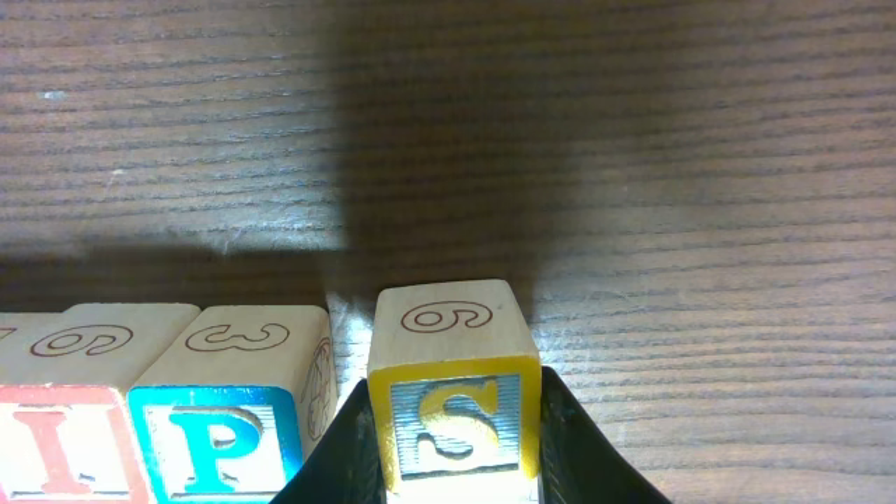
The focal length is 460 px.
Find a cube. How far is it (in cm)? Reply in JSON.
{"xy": [452, 364], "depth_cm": 7.7}
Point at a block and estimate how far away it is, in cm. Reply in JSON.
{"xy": [231, 401], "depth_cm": 7.9}
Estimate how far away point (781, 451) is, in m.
0.126
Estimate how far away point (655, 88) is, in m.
0.091
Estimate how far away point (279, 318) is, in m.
0.100
